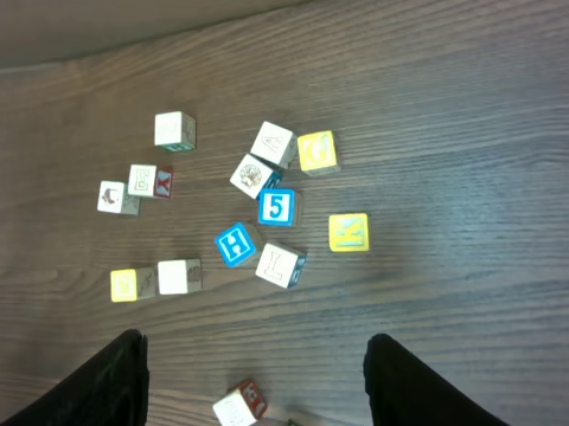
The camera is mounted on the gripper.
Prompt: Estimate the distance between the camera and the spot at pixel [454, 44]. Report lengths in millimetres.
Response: Around 323 millimeters.

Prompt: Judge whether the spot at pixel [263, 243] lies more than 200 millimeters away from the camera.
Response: Yes.

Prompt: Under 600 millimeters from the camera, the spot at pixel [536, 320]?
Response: Yes.

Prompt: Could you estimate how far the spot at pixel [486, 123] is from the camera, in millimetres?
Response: Around 311 millimeters.

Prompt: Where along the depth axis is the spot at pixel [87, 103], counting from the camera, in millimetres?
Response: Around 440 millimeters.

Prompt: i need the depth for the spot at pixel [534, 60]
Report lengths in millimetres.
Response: Around 304 millimeters.

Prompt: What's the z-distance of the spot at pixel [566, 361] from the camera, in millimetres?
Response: Around 284 millimeters.

